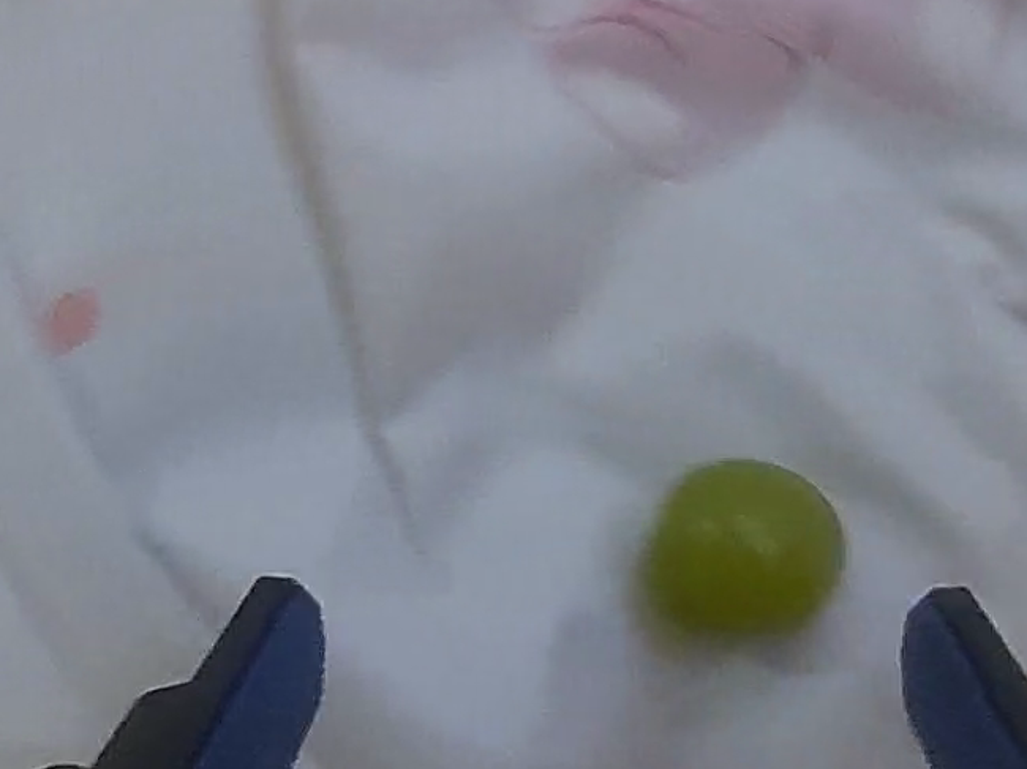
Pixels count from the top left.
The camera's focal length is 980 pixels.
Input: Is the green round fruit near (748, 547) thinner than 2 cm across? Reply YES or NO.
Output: NO.
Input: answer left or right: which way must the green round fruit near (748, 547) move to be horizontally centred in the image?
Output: Left.
